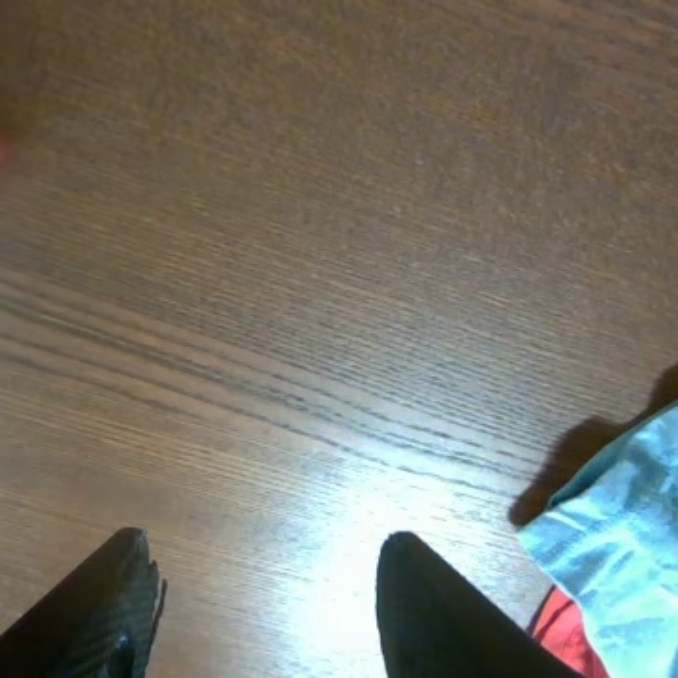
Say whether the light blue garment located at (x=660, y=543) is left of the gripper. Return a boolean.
false

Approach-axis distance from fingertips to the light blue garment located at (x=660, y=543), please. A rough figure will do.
12cm

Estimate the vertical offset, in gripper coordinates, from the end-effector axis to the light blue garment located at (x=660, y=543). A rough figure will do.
down: 11cm

